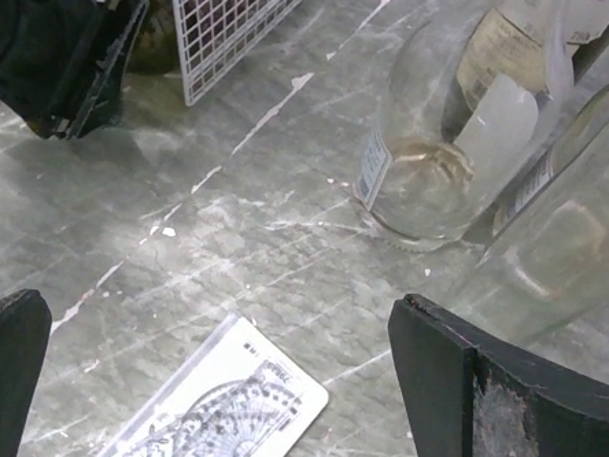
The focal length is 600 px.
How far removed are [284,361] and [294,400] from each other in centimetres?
2.4

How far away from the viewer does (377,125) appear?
13.82 inches

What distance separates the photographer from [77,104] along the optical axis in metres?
0.35

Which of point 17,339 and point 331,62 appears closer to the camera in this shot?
point 17,339

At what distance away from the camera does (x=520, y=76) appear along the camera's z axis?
11.60 inches

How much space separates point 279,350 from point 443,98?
17.8 cm

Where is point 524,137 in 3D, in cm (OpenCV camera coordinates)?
(11.2, -4.7, 31.9)

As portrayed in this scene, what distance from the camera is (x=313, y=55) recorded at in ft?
1.60

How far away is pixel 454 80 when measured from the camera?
0.993 feet

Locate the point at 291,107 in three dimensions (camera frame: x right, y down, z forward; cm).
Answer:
(-1.1, -9.3, 46.2)

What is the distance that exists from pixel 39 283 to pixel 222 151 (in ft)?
0.52

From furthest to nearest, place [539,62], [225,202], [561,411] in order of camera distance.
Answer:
[225,202], [539,62], [561,411]

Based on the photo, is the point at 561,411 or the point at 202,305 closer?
the point at 561,411

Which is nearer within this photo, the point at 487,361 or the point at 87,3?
the point at 487,361

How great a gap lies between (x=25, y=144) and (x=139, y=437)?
22.9cm

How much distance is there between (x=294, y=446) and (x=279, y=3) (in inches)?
13.10

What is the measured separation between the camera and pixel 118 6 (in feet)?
1.11

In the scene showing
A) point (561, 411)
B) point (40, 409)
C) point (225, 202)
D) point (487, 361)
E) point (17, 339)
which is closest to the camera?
point (561, 411)

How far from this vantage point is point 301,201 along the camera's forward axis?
1.399ft

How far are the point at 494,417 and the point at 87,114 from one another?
1.080ft

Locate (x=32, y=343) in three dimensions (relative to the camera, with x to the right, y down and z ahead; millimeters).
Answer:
(-64, 27, 134)

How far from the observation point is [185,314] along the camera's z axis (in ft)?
1.25

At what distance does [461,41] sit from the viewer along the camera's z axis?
0.29 metres
